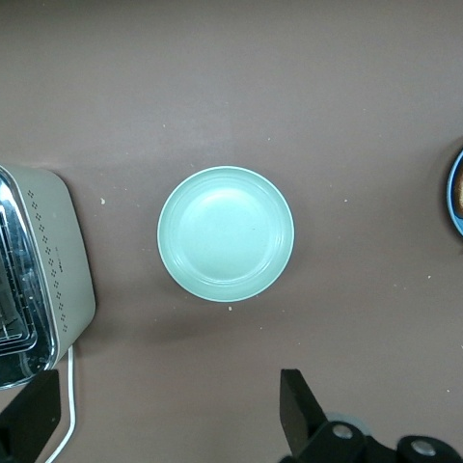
Looking at this image, is the mint-green plate @ [225, 226] placed to the right or the left of the toaster?
A. left
B. right
Answer: B
The gripper's maximum opening is 10 cm. Is the mint-green plate @ [225, 226] too wide to go between the fingers?
A. No
B. Yes
Answer: B
Benchmarked against the toaster, is the mint-green plate @ [225, 226] farther or closer from the viewer's standpoint?
A. farther
B. closer
Answer: A
